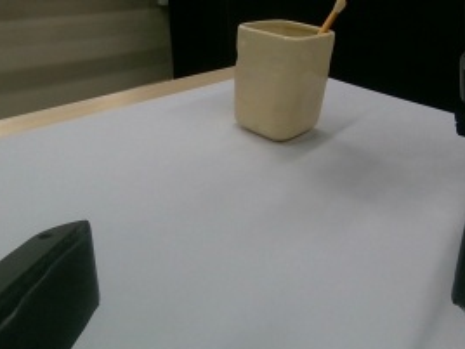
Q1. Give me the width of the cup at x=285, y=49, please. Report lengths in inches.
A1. 3.8 in

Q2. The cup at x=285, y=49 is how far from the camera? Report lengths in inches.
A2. 14.0 in

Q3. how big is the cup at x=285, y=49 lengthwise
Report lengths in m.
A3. 0.138 m

